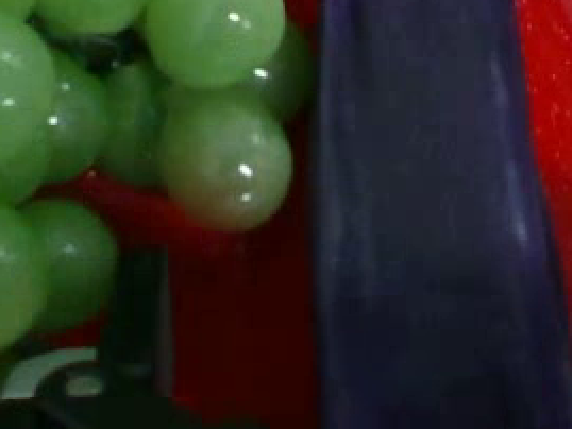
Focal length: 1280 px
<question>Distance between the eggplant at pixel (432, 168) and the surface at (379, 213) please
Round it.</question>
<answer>0.01 meters</answer>
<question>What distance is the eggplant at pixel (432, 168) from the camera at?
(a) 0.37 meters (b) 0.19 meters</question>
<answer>b</answer>
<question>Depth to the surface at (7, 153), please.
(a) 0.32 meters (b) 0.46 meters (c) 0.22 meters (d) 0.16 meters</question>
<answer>d</answer>
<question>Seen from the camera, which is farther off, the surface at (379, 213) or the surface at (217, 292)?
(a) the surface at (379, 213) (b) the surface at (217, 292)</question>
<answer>b</answer>
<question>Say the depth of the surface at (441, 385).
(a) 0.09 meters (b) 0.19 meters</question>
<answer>b</answer>
